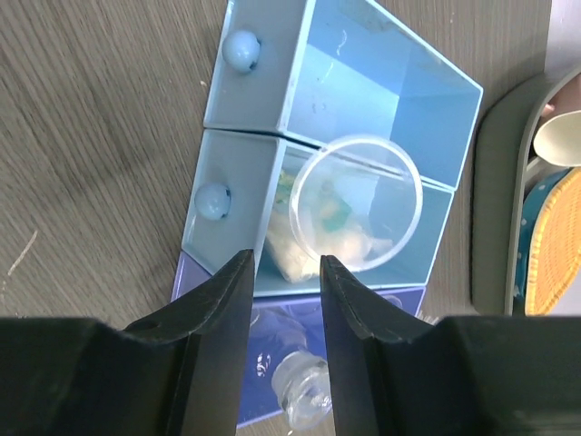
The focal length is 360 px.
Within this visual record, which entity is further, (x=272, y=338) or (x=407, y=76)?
(x=407, y=76)

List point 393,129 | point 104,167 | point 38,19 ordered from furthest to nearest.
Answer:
point 393,129 > point 104,167 > point 38,19

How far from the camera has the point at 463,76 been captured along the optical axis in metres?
0.226

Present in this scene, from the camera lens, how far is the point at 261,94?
0.160 meters

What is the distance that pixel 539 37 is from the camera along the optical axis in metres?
0.440

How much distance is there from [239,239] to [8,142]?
0.109m

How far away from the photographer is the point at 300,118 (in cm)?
24.1

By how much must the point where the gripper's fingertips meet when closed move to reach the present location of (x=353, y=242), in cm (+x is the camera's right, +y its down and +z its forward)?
(3.5, -0.5, 3.7)

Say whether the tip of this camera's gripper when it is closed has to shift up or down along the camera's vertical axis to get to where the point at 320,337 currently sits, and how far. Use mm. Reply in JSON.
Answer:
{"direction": "down", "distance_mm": 71}

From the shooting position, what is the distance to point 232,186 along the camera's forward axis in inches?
6.99

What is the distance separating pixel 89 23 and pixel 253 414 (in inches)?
8.13

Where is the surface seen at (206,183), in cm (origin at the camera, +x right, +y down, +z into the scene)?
(-4.8, -2.0, 20.1)

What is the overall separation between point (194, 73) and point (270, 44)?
0.185 feet

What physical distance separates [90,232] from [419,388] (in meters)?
0.185

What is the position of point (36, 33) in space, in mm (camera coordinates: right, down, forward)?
(-109, -79, 150)

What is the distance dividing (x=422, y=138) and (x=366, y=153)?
131mm

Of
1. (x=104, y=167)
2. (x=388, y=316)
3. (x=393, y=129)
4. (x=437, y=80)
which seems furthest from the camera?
(x=393, y=129)

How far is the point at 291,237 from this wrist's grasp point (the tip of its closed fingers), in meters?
0.024

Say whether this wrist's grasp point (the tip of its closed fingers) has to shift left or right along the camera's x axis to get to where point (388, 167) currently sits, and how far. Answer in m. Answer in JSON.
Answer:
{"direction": "right", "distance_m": 0.050}

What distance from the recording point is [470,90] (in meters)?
0.246

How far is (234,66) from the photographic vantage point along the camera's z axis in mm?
169

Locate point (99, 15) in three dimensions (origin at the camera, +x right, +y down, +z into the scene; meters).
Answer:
(-0.088, -0.092, 0.161)

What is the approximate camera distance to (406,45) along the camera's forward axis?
0.201m

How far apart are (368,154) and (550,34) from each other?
1.545 ft

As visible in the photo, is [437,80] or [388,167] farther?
[437,80]

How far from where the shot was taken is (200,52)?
193 mm

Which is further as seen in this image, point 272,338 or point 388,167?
point 272,338
